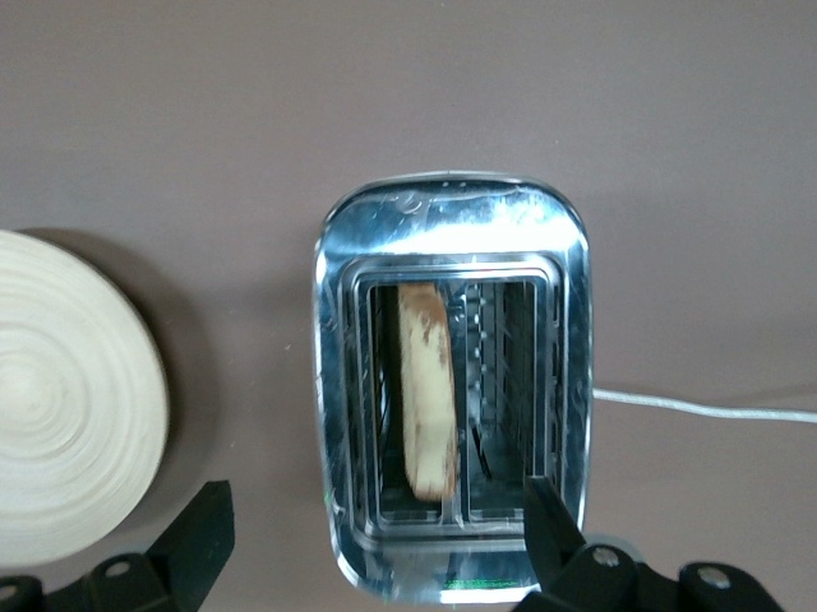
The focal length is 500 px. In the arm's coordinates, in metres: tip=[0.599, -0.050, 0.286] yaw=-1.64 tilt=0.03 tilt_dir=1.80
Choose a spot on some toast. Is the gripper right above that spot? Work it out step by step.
Toast: at (428, 395)
Where the gripper would land: (394, 402)
Error right in the image ≈ 0.017 m
Error up in the image ≈ 0.008 m
Image right, in the arm's axes = (cos(yaw), sin(yaw)) = (cos(-1.64), sin(-1.64)) = (-0.069, -0.998)
Image up, in the arm's axes = (-sin(yaw), cos(yaw)) = (0.998, -0.069)
Move = error right · image right + error up · image up = 0.017 · (-0.069, -0.998) + 0.008 · (0.998, -0.069) = (0.007, -0.018) m
New position = tip + move = (0.599, -0.050) + (0.007, -0.018) = (0.606, -0.068) m
Distance to move = √(0.007² + (-0.018)²) = 0.019 m
Lined up (within 0.02 m)? 0.019 < 0.02, so yes
